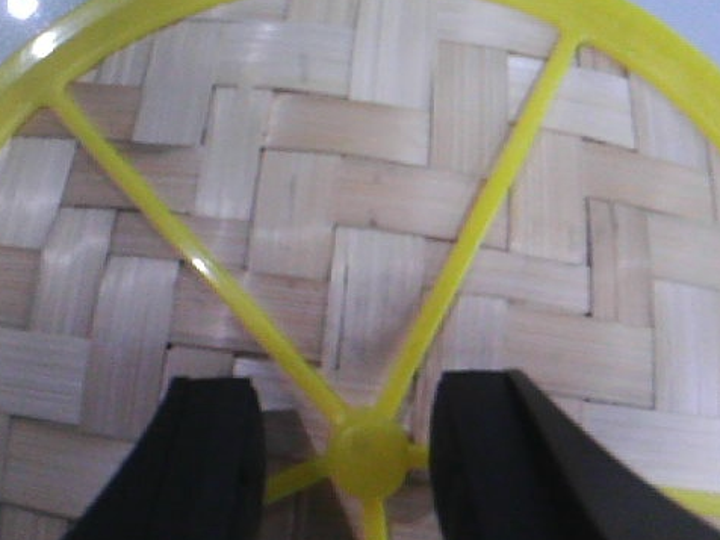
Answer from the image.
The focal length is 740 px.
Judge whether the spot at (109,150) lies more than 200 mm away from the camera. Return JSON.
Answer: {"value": false}
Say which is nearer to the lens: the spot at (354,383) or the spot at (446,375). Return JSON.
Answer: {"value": "spot at (446,375)"}
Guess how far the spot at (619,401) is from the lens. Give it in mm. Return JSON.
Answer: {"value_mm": 142}
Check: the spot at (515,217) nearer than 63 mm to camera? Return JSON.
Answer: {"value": false}
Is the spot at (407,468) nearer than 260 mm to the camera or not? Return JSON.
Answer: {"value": true}
